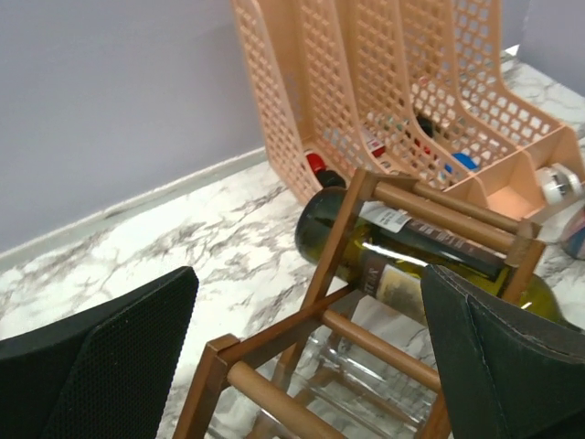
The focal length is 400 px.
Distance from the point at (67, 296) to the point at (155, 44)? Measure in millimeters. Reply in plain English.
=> It comes to 338mm.
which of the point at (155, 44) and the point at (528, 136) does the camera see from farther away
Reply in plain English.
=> The point at (528, 136).
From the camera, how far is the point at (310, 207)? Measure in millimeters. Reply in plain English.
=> Its depth is about 331mm.
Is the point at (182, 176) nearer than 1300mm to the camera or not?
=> yes
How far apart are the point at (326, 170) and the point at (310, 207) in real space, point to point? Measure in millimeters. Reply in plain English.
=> Around 242mm, point to point.
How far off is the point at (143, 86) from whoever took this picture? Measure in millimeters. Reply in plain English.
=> Its depth is about 520mm.
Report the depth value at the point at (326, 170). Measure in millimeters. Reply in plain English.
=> The depth is 564mm.
